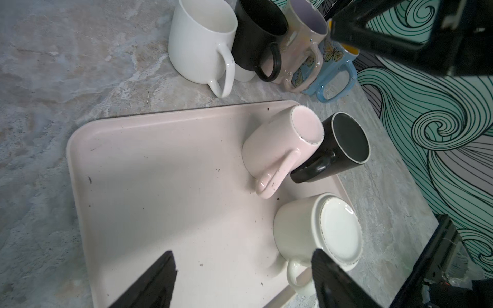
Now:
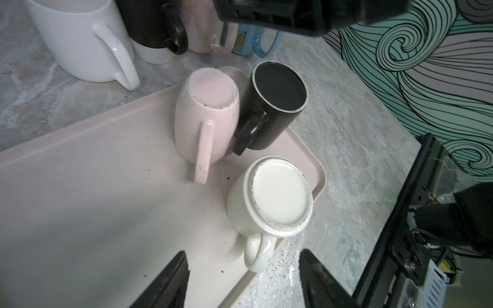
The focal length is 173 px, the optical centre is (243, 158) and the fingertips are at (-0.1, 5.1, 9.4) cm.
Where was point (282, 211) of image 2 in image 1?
[340, 247]
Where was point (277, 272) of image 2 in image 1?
[304, 302]
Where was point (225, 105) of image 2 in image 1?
[315, 141]
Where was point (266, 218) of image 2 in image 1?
[329, 248]
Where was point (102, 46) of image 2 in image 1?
[217, 59]
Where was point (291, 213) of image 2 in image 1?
[346, 251]
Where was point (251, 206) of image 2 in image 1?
[317, 233]
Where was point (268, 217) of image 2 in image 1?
[330, 248]
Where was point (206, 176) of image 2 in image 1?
[273, 193]
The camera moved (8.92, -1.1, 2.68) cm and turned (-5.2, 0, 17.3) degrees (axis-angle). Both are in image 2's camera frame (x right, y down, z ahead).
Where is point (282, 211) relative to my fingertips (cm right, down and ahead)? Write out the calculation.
Same point in image 1: (340, 247)
Lens distortion: small
With the camera's turn undone = (340, 247) rotated by (5.2, 0, -17.3) degrees = (356, 197)
Parallax in x = 356 - 282 = 74 px
Pixels from centre = 356 - 243 = 113 px
Depth = (focal length · move right - pixels from centre · move ahead) / parallax = (173 · 8.92 - 113 · 2.68) / 74 = (1543.16 - 302.84) / 74 = 1240.32 / 74 = 16.8 cm
Right of the camera ≈ 3.9 cm
Down from the camera ≈ 4.8 cm
From the fingertips = (right, down, depth) - fingertips = (3.9, 4.8, 16.8) - (-0.1, 5.1, 9.4) = (4.0, -0.3, 7.4) cm
Is that point where the fingertips would close? no
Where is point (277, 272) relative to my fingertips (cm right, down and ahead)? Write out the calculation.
Same point in image 1: (304, 302)
Lens distortion: small
With the camera's turn undone = (304, 302) rotated by (5.2, 0, -17.3) degrees = (336, 255)
Parallax in x = 336 - 277 = 59 px
Pixels from centre = 336 - 243 = 93 px
Depth = (focal length · move right - pixels from centre · move ahead) / parallax = (173 · 8.92 - 93 · 2.68) / 59 = (1543.16 - 249.24) / 59 = 1293.92 / 59 = 21.9 cm
Right of the camera ≈ 4.3 cm
Down from the camera ≈ 13.5 cm
From the fingertips = (right, down, depth) - fingertips = (4.3, 13.5, 21.9) - (-0.1, 5.1, 9.4) = (4.4, 8.4, 12.5) cm
Is that point where the fingertips would close? no
